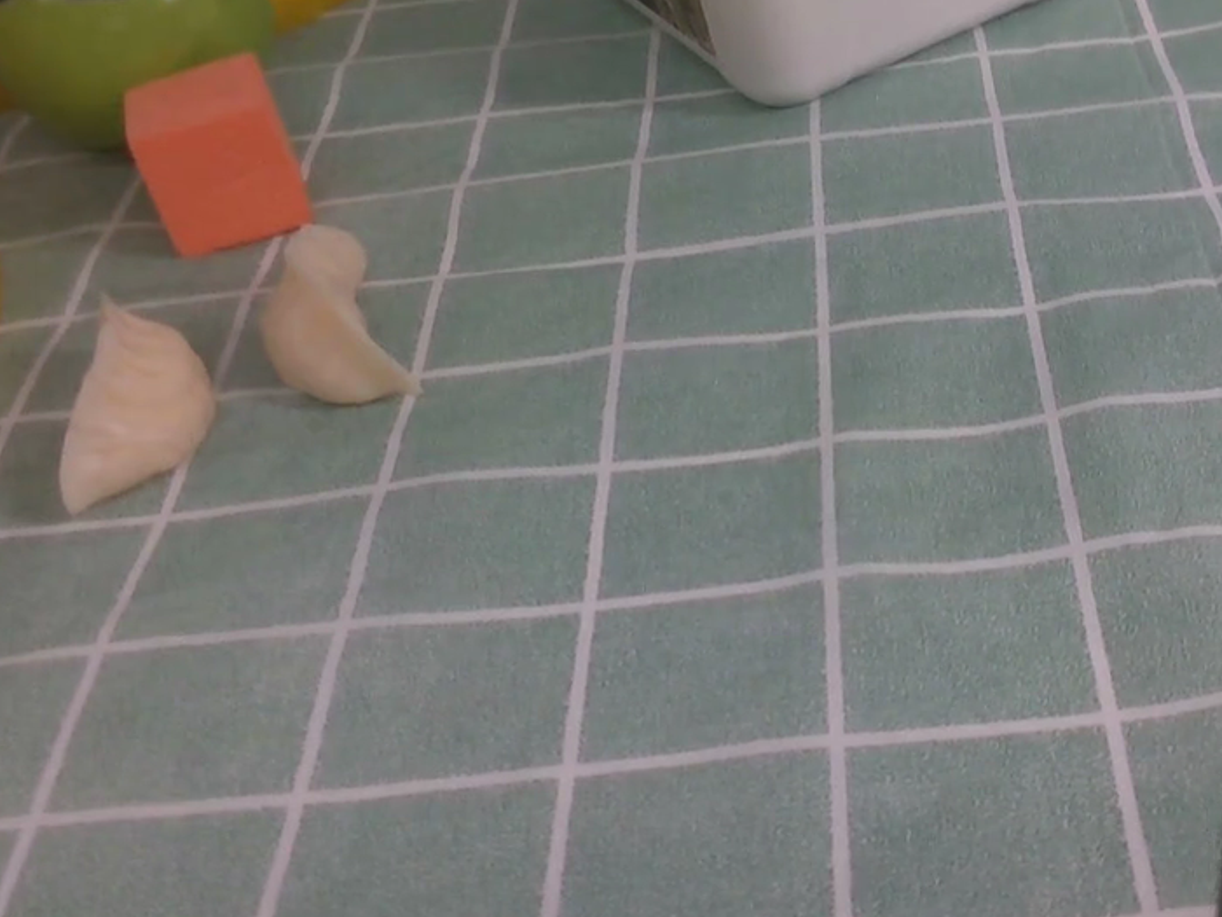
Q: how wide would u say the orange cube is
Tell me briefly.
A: 36 mm, roughly.
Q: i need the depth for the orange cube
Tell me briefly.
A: About 400 mm.
